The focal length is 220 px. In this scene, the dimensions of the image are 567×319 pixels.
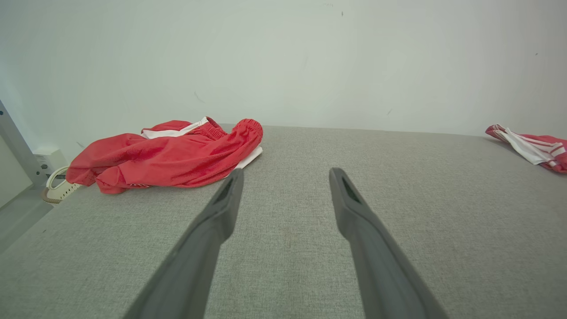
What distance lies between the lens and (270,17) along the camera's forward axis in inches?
20.32

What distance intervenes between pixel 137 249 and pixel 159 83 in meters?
0.52

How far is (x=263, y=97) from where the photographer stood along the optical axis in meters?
0.60

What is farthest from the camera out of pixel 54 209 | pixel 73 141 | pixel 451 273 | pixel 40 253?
pixel 73 141

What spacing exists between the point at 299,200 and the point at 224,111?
0.45 m

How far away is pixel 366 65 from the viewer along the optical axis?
0.56 metres

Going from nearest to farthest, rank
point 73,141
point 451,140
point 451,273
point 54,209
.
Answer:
point 451,273 < point 54,209 < point 451,140 < point 73,141

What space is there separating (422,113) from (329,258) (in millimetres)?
585

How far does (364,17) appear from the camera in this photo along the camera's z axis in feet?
1.67

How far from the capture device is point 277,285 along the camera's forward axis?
18.4cm

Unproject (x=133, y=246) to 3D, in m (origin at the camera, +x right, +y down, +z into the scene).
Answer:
(-0.148, 0.094, 0.214)

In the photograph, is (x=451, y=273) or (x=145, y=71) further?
(x=145, y=71)

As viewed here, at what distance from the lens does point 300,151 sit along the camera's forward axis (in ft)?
1.18

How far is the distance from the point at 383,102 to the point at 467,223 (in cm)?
43.4

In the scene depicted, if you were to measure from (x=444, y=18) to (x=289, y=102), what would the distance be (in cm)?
42.7

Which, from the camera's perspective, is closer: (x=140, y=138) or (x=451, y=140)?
(x=140, y=138)

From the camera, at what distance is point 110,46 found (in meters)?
0.56

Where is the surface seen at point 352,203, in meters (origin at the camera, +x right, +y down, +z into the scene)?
(0.027, 0.019, 0.081)

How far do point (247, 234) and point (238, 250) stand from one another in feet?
0.06

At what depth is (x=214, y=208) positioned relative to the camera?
3.23 inches

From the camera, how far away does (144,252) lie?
0.683ft

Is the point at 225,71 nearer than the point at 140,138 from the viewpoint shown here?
No

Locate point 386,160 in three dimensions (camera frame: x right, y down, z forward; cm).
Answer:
(16.4, 1.2, 33.5)
